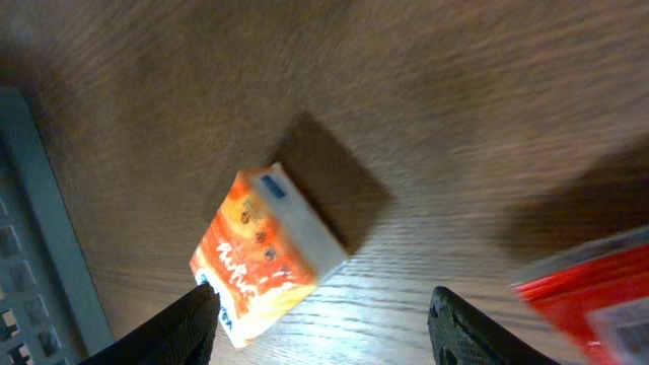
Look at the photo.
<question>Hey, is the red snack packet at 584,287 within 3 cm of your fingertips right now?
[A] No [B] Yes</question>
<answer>A</answer>
